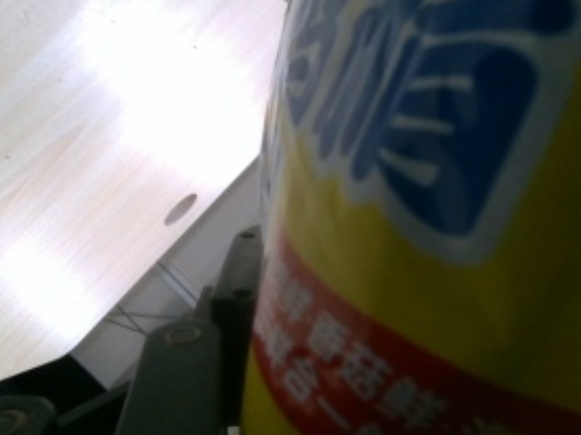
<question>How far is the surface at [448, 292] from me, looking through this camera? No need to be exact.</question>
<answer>50 mm</answer>
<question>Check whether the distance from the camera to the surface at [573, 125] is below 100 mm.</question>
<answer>Yes</answer>
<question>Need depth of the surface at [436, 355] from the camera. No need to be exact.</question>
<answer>51 mm</answer>
